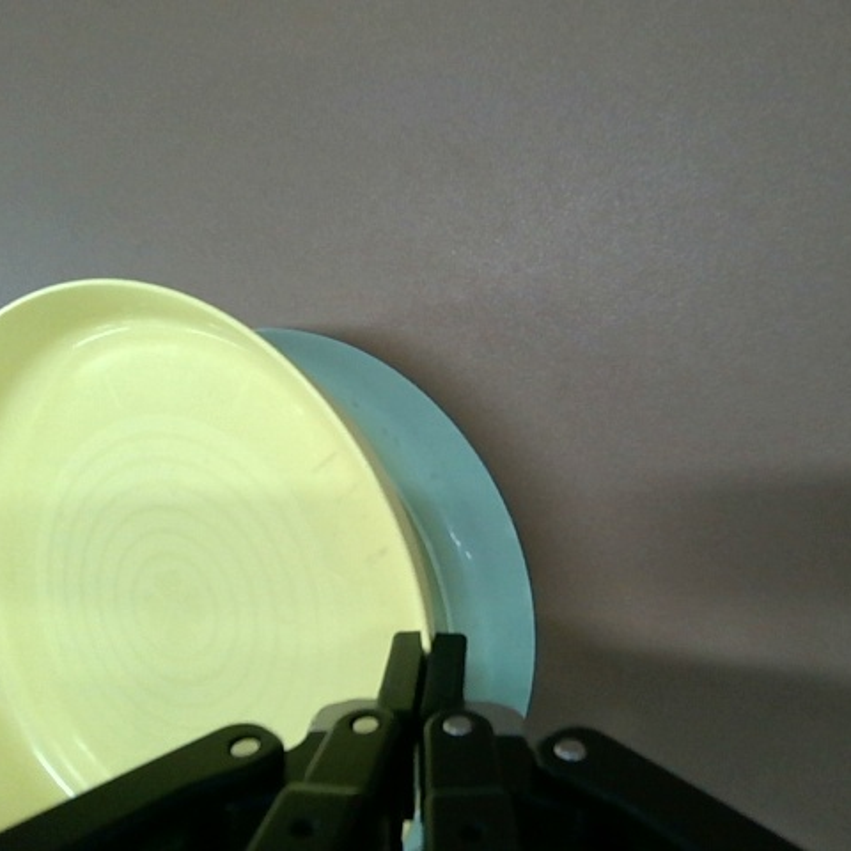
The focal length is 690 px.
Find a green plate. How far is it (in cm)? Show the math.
Position in the image: (479, 522)
Opposite edges: (340, 343), (532, 676)
Apparent size = √((532 − 340)² + (676 − 343)²) = 384 px
Real size ≈ 11.5 cm
Depth = focal length × real size / apparent size = 690 × 11.5 / 384 = 20.7 cm
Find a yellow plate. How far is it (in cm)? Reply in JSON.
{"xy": [158, 552], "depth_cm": 19.6}
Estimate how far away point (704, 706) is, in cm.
18.1
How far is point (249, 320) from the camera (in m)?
0.230
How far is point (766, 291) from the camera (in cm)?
16.8
